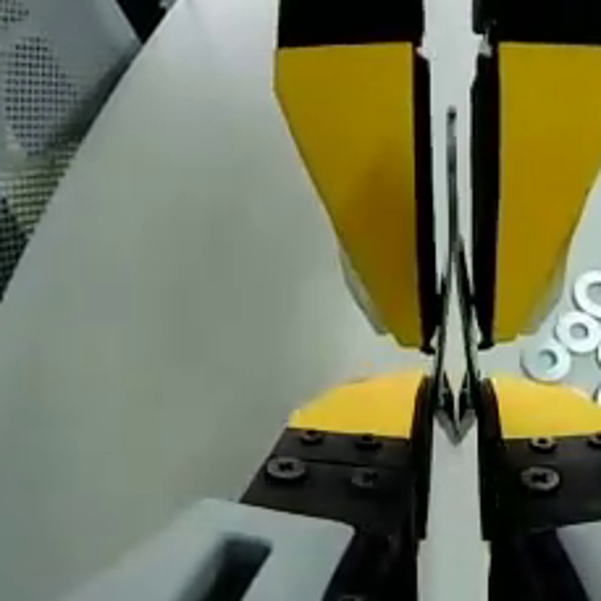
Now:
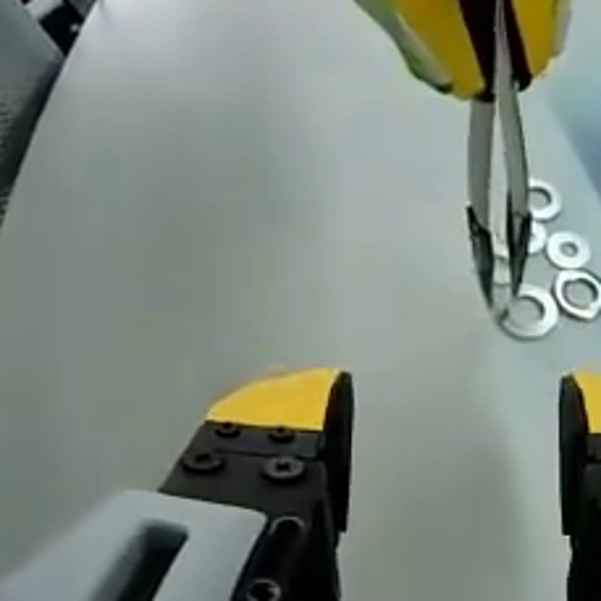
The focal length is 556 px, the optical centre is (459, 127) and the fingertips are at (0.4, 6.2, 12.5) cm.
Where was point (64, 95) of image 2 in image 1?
[132, 88]
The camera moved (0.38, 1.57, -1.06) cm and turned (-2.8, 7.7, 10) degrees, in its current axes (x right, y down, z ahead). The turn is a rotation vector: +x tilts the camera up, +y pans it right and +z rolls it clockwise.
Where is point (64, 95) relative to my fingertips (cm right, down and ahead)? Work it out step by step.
In image 1: (132, 88)
Lens distortion: too large to triangulate
Depth by eye ≈ 22.1 cm
Right of the camera ≈ -19.3 cm
Down from the camera ≈ -1.6 cm
Offset = (right, down, depth) - fingertips = (-19.3, -1.6, 22.1) - (0.4, 6.2, 12.5) = (-19.7, -7.8, 9.6) cm
If I closed now, would that point be between the fingertips? no
